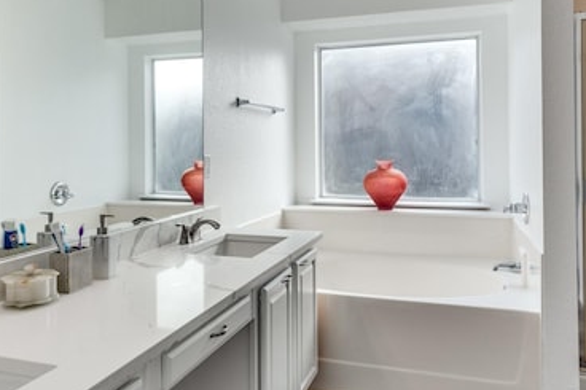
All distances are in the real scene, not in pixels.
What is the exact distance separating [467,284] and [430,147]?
110 cm

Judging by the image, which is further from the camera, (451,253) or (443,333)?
(451,253)

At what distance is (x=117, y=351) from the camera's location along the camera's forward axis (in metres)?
1.01

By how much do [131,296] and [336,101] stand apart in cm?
276

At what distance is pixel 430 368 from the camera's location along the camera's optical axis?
2371 millimetres

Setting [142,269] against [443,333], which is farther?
[443,333]

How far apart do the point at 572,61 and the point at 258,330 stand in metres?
1.69

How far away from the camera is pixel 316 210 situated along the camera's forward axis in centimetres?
359

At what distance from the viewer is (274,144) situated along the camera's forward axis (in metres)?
3.39

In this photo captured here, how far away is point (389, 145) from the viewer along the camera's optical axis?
3721 mm

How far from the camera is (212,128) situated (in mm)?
2447

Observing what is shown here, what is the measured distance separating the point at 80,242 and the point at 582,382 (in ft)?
7.33

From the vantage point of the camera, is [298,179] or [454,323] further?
[298,179]

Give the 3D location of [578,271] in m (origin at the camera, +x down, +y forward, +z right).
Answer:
(0.33, 2.19, 1.26)

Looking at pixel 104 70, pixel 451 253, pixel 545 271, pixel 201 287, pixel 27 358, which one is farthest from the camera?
pixel 451 253

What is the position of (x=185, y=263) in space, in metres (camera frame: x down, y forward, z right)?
(0.24, 1.79, -0.39)

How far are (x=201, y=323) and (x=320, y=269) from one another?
202 centimetres

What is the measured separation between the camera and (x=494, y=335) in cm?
227

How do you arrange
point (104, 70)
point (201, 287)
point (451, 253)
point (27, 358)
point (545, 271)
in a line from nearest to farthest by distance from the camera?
point (27, 358), point (201, 287), point (104, 70), point (545, 271), point (451, 253)

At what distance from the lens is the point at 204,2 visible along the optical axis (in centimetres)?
233

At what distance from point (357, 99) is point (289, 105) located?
547 millimetres

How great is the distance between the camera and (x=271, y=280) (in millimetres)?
1774

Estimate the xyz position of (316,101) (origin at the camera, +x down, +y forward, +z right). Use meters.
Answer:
(-0.75, 3.78, 0.18)
